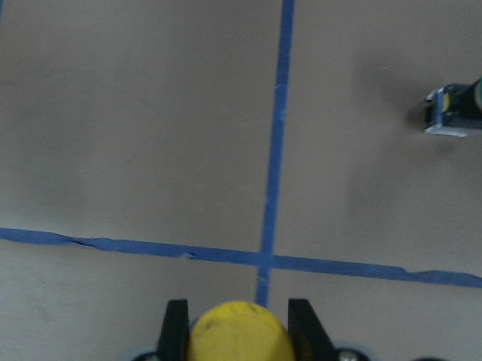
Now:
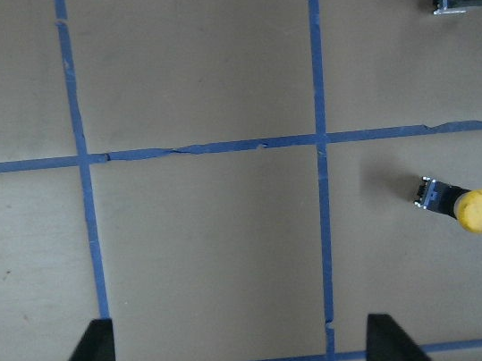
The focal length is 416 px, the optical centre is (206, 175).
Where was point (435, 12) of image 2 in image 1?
[427, 131]
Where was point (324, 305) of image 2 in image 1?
out of view
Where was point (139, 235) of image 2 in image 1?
[5, 345]
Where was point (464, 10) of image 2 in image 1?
[462, 133]
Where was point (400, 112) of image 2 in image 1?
[372, 245]
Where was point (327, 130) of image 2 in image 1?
[275, 251]
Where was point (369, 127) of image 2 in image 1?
[330, 258]
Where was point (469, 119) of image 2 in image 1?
[465, 272]
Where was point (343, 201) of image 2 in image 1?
hidden
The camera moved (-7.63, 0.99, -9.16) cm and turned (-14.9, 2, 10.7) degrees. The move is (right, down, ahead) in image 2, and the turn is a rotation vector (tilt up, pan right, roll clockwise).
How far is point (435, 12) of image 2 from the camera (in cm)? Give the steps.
In image 1: (427, 131)
Lens distortion: small
With the camera's turn undone = (427, 131) rotated by (14.9, -2, -10.7) degrees = (402, -24)
Disparity in y = -24 − 12 = -36 px
Pixels from centre = -24 − 175 = -199 px
Depth = (focal length × move down − pixels from centre × move ahead) ÷ disparity = (416 × 0.99 − (-199) × (-9.16)) ÷ (-36) = (411.84 − 1822.84) ÷ (-36) = -1411 ÷ (-36) = 39.2 cm
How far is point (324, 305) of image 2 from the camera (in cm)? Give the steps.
In image 1: out of view, so can't triangulate
Depth by eye ≈ 44.5 cm
